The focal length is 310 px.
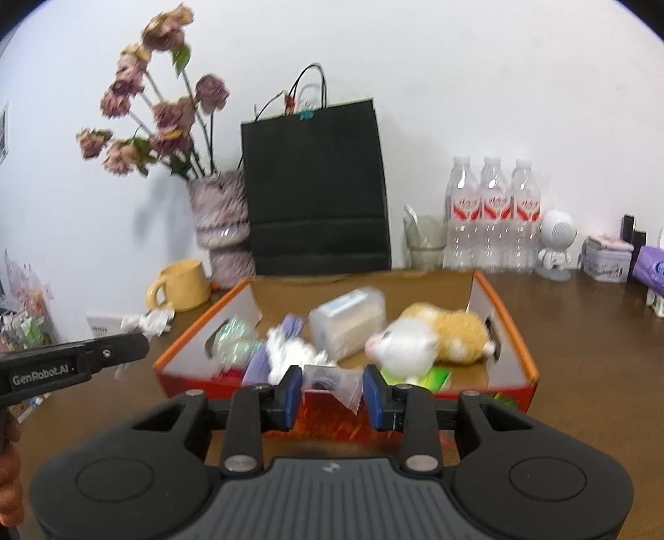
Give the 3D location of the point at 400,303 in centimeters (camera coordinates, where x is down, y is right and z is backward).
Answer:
(0.6, 9.1, -41.4)

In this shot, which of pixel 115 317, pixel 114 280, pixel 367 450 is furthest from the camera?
pixel 115 317

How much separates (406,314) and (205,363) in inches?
9.09

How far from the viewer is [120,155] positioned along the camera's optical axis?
1.356 feet

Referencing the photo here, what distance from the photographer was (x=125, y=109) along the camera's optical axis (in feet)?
1.388

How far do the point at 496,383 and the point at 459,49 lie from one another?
0.591 m

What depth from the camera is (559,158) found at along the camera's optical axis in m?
0.453

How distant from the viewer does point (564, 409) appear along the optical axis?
0.738 ft

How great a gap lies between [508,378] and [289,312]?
0.312 meters

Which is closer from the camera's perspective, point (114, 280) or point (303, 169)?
point (303, 169)

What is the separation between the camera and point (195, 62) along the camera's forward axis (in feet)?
1.696

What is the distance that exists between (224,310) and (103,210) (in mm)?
784

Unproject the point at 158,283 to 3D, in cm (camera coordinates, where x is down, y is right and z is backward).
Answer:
(-3.0, -32.7, -50.8)

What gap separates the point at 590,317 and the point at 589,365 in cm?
13.8

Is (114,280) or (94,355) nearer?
(94,355)

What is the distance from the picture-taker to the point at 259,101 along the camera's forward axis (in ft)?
1.791

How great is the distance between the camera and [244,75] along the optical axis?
1.715 feet

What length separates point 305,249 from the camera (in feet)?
1.798

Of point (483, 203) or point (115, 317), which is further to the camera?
point (115, 317)

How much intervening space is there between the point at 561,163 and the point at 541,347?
1.374ft

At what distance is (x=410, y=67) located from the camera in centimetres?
45.6

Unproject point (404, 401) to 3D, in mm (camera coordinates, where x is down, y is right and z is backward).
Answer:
(33, 23, -94)

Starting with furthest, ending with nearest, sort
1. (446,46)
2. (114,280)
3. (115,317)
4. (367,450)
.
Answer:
1. (115,317)
2. (114,280)
3. (446,46)
4. (367,450)
